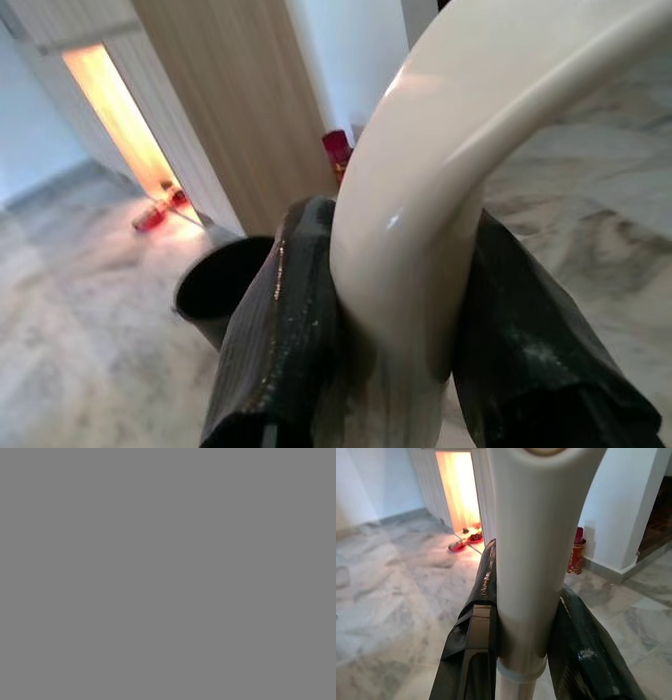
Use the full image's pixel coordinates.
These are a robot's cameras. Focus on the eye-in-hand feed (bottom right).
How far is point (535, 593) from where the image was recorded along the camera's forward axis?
0.200 ft

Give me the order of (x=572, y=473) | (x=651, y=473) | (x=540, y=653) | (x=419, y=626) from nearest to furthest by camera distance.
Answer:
(x=572, y=473) → (x=540, y=653) → (x=651, y=473) → (x=419, y=626)

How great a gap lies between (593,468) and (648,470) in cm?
112.1

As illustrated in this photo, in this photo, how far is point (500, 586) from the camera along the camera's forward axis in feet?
0.214

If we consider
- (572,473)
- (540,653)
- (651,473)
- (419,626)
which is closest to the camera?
(572,473)

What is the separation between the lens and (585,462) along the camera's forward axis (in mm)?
59

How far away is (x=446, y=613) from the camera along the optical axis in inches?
46.42

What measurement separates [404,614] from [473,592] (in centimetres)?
128.0

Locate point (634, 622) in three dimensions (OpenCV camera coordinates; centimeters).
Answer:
(62.1, 23.8, 101.4)

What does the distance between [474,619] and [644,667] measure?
3.433ft

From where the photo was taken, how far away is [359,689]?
0.880 meters

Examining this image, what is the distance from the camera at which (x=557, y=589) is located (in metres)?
0.064

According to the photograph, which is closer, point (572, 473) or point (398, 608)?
point (572, 473)

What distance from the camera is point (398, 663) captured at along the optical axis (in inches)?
37.69

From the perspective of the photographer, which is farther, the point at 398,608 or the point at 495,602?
the point at 398,608

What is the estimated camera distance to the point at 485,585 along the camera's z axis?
0.076 meters

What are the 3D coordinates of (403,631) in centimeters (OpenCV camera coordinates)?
(-53.0, 30.7, 110.4)

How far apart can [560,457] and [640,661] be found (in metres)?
1.059

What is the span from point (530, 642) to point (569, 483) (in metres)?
0.052

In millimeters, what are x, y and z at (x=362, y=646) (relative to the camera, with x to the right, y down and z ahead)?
(-699, 366, 1045)

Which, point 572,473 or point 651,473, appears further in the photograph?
point 651,473

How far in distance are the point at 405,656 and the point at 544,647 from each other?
3.546 ft

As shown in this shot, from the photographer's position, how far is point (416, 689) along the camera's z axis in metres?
0.857
